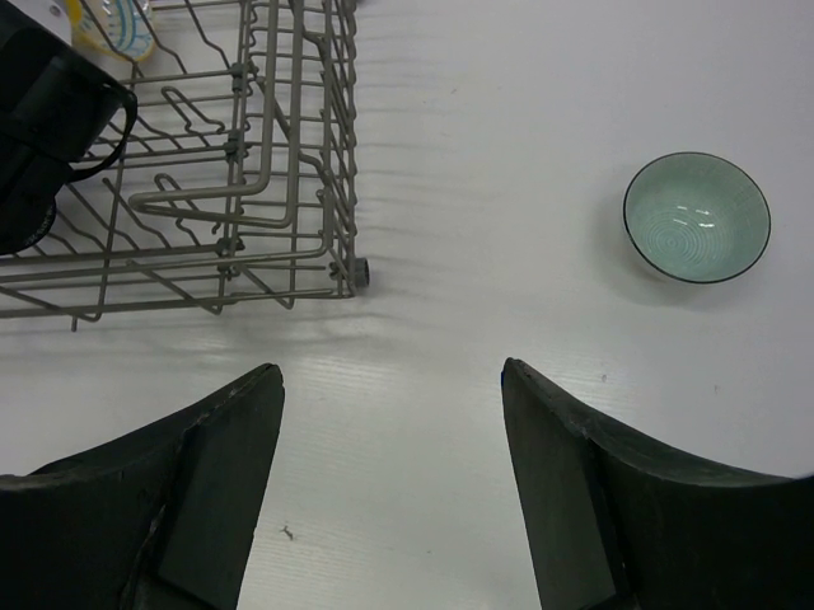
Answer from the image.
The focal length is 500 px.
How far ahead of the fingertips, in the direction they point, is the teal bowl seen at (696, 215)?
Around 25.8cm forward.
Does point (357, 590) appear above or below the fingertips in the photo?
In the photo, point (357, 590) is below the fingertips.
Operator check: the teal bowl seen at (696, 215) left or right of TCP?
Right!
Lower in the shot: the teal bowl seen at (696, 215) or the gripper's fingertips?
In the shot, the gripper's fingertips appear lower than the teal bowl seen at (696, 215).
